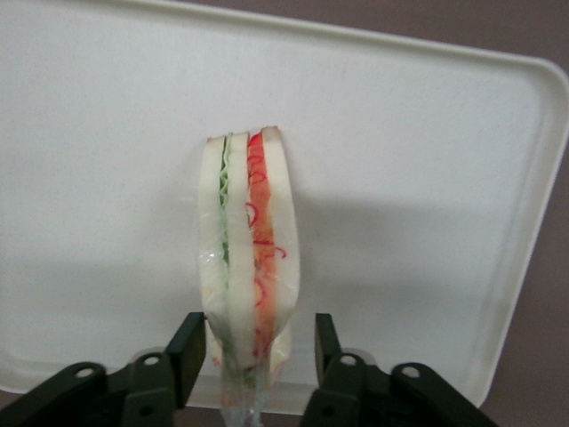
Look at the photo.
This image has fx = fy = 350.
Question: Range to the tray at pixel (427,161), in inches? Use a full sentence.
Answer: Seen from the camera, the tray at pixel (427,161) lies at a depth of 8.9 inches.

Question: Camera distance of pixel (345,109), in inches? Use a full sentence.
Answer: The depth of pixel (345,109) is 8.6 inches.

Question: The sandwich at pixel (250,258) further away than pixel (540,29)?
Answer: Nope.

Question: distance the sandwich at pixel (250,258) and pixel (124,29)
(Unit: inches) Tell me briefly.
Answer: Straight-line distance, the sandwich at pixel (250,258) to pixel (124,29): 6.2 inches.

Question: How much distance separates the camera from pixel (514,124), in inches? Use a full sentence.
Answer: From where the picture was taken, pixel (514,124) is about 8.8 inches away.

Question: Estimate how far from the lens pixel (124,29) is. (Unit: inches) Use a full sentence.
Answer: From the lens, pixel (124,29) is about 8.0 inches away.

